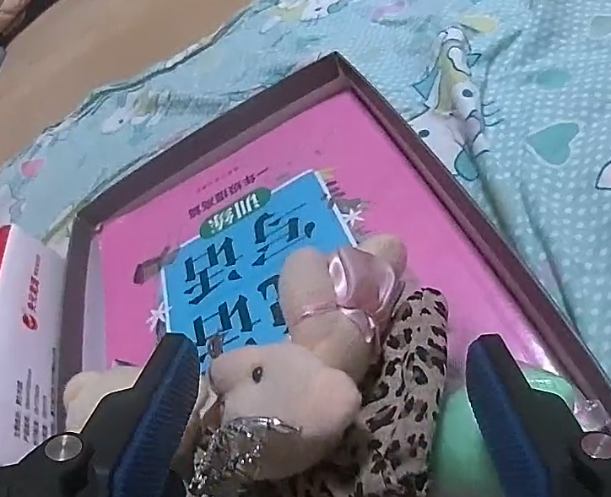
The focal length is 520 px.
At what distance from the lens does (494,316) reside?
0.203 metres

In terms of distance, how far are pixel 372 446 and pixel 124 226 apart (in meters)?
0.279

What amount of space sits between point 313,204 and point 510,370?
0.666 ft

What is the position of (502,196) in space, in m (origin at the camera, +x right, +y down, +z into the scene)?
(0.090, -0.023, 0.226)

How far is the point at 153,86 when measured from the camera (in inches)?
21.38

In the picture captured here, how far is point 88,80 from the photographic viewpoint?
2.243ft

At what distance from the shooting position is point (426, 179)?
26.4cm

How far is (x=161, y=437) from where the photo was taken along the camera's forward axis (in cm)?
9.5

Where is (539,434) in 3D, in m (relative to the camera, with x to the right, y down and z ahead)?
(0.041, 0.034, 0.082)

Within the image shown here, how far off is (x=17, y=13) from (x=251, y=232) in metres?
1.854

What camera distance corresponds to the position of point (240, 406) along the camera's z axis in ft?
0.469

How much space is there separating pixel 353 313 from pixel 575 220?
0.376 ft

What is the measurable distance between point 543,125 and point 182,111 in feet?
1.080

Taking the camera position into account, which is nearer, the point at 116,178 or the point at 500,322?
the point at 500,322

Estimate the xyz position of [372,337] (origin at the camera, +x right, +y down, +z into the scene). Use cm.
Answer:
(2.1, 2.8, 16.0)

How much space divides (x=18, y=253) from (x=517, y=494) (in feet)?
1.021

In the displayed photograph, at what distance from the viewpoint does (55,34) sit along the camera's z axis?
110.5cm

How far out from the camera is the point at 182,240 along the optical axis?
1.080 feet

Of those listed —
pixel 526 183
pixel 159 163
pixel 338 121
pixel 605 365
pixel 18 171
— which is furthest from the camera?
pixel 18 171

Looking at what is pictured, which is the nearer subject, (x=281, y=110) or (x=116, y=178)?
(x=281, y=110)

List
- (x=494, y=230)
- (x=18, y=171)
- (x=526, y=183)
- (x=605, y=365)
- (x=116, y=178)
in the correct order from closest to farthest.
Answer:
(x=605, y=365) < (x=494, y=230) < (x=526, y=183) < (x=116, y=178) < (x=18, y=171)

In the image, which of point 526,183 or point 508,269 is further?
point 526,183

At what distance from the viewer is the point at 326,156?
0.315 m
